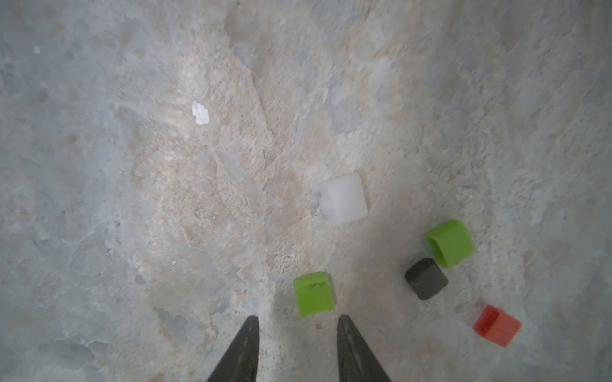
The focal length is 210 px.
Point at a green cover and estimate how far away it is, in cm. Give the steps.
Location: (312, 294)
Edges: (296, 298), (331, 289)
Size in the image = √((331 − 296)² + (298 − 289)²) = 36 px
Real size ≈ 1.8 cm
Depth = focal length × real size ÷ size in the image = 210 × 1.8 ÷ 36 = 10.5 cm
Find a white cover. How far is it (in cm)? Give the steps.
Location: (344, 200)
Edges: (318, 207), (364, 193)
Size in the image = √((364 − 318)² + (207 − 193)²) = 48 px
Real size ≈ 2.4 cm
Depth = focal length × real size ÷ size in the image = 210 × 2.4 ÷ 48 = 10.5 cm
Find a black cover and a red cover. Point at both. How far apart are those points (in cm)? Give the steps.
Black cover: pixel (426, 279), depth ≈ 11.3 cm
Red cover: pixel (497, 325), depth ≈ 12.1 cm
Gap in the image plane ≈ 5.2 cm
Depth gap = 12.1 − 11.3 = 0.8 cm
Total distance = √(gap in the image plane² + depth gap²) = √(5.2² + 0.8²) = 5.3 cm
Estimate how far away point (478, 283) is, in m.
0.12
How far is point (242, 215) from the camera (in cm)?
10.8
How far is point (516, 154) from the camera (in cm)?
11.3
